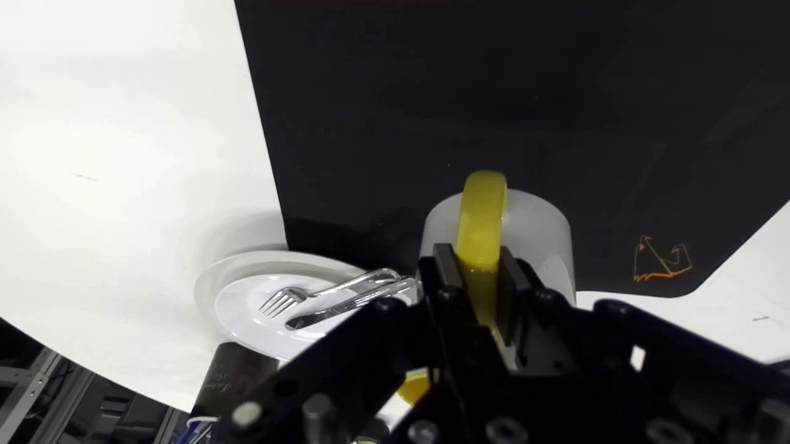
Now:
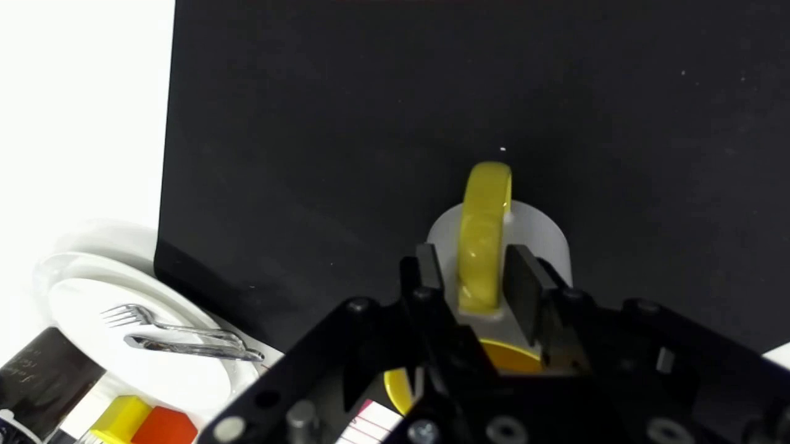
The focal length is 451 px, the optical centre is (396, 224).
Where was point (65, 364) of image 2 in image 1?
[246, 369]
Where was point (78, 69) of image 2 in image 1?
[165, 87]
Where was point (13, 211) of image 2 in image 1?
[157, 250]
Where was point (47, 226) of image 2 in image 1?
[189, 251]
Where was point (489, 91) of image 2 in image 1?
out of view
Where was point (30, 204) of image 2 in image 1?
[169, 237]
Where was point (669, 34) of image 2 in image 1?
out of view
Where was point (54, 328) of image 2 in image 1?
[226, 342]
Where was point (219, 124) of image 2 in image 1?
[301, 77]
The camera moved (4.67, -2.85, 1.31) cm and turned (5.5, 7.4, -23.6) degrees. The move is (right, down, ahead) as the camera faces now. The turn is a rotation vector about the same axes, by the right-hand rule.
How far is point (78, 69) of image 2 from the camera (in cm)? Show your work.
Same point in image 1: (165, 87)
Lens distortion: small
Without the rotation = (165, 87) rotated by (-5.5, -7.4, 23.6) degrees = (168, 30)
Disparity in x = 168 - 78 = 90 px
Pixels from centre = 168 - 396 = -228 px
Depth = (focal length * move right - pixels from centre * move ahead) / disparity = (451 * 4.67 - (-228) * 1.31) / 90 = (2106.17 - (-298.68)) / 90 = 2404.85 / 90 = 26.7 cm
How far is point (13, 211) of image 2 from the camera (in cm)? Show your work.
Same point in image 1: (157, 250)
Lens distortion: small
Without the rotation = (157, 250) rotated by (-5.5, -7.4, 23.6) degrees = (80, 178)
Disparity in x = 80 - 13 = 67 px
Pixels from centre = 80 - 396 = -316 px
Depth = (focal length * move right - pixels from centre * move ahead) / disparity = (451 * 4.67 - (-316) * 1.31) / 67 = (2106.17 - (-413.96)) / 67 = 2520.13 / 67 = 37.6 cm
